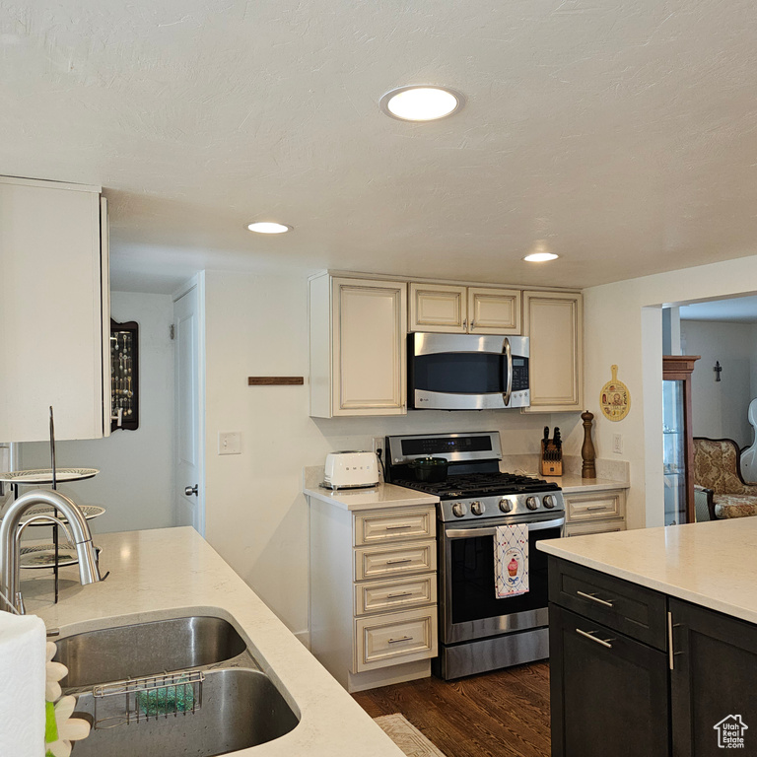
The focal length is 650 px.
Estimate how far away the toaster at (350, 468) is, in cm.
356.1
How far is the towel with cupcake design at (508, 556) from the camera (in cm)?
342.6
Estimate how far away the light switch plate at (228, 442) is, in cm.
354.3
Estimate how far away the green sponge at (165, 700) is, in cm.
141.0
